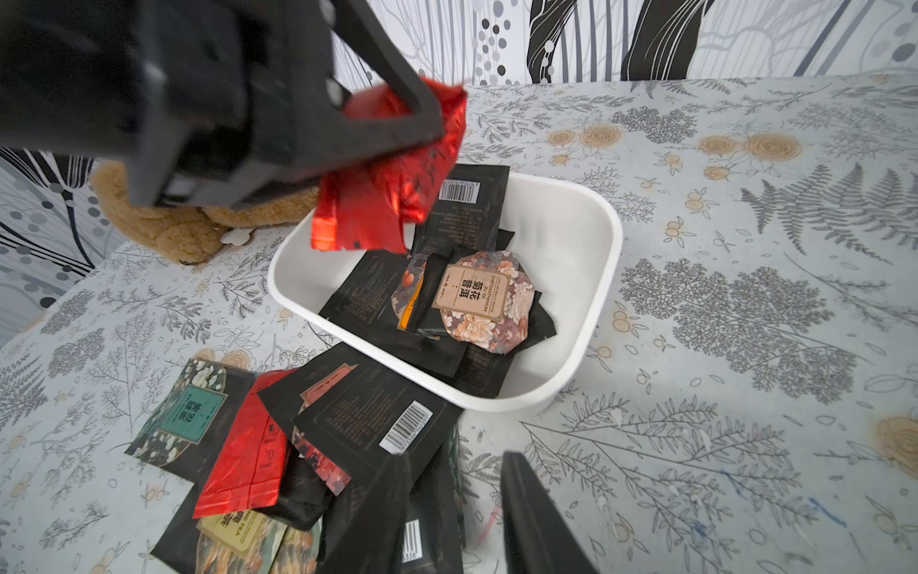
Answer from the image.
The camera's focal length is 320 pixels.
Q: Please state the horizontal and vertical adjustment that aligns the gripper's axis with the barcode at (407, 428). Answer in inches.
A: The gripper should go 1.2 inches left and 3.1 inches down.
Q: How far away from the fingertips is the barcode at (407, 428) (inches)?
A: 4.7 inches in a straight line.
